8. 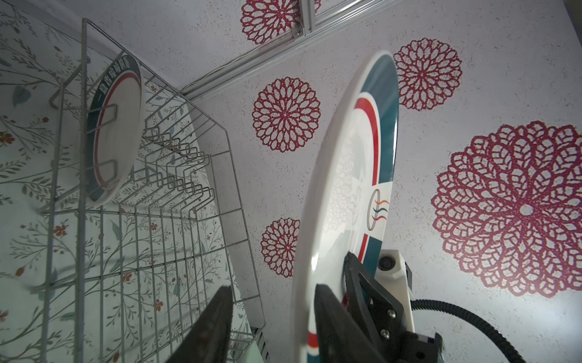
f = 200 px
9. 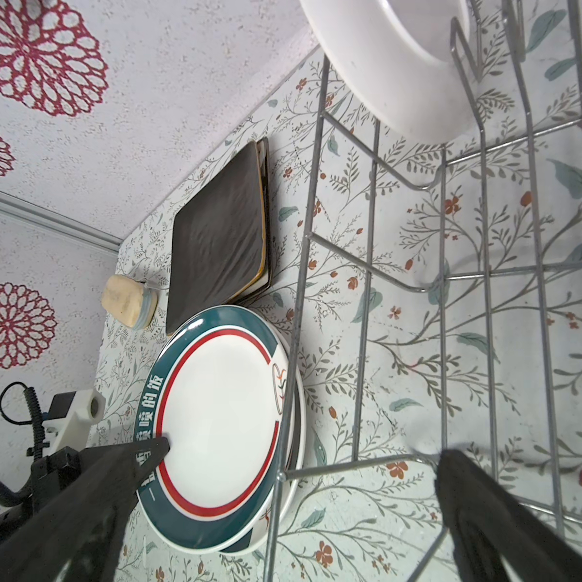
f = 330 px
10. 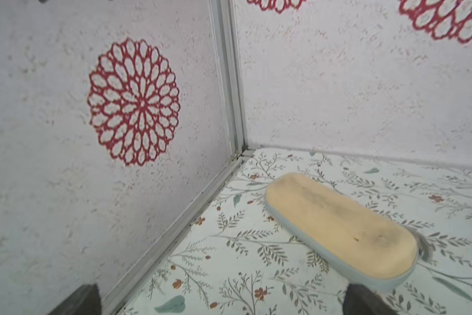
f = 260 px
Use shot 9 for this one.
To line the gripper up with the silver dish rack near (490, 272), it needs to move 13.5 cm right.
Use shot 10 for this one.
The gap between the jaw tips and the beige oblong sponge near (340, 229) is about 22.6 cm.
